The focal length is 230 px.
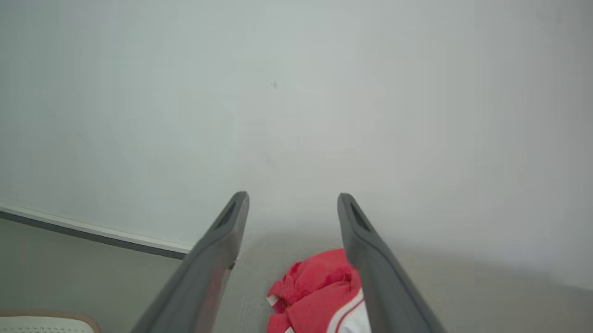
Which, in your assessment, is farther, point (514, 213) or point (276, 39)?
point (514, 213)

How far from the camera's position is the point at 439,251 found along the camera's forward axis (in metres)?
0.680

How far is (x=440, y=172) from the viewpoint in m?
0.521

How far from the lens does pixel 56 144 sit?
50.8 centimetres

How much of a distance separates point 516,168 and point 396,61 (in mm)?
390

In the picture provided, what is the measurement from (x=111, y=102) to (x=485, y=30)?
702 millimetres

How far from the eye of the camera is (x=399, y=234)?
0.646 metres

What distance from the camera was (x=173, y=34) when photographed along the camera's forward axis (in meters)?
0.387

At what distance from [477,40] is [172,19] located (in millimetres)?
518

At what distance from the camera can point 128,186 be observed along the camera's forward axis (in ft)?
1.893

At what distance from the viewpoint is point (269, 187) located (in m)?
0.572

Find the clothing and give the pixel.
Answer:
(315, 287)

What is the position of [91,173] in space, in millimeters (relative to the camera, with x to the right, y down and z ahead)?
(-506, 18, 554)

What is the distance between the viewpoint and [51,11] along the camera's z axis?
36.4 cm

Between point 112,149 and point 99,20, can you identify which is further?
point 112,149

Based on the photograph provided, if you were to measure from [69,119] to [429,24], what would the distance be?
730 millimetres

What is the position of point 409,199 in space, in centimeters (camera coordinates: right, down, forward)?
(28.9, 8.4, 57.2)
